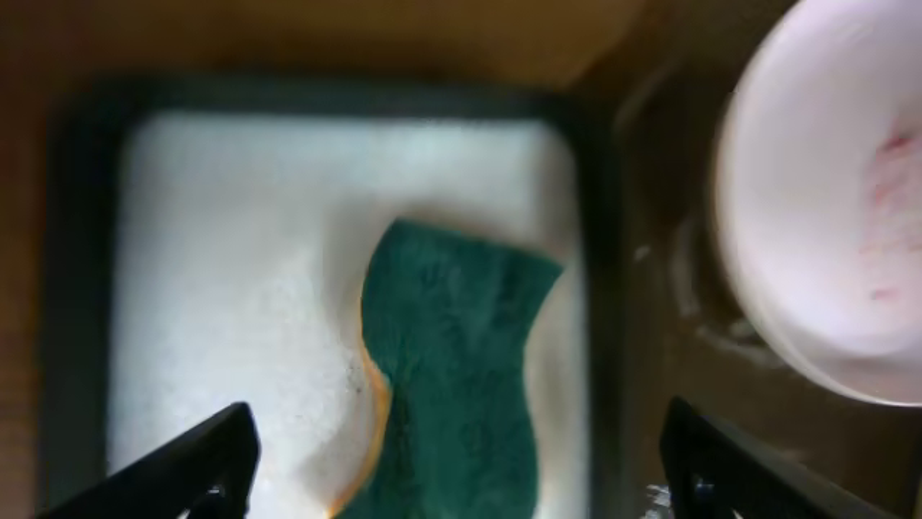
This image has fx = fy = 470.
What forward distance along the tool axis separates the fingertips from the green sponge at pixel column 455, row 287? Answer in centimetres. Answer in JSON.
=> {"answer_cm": 7.8}
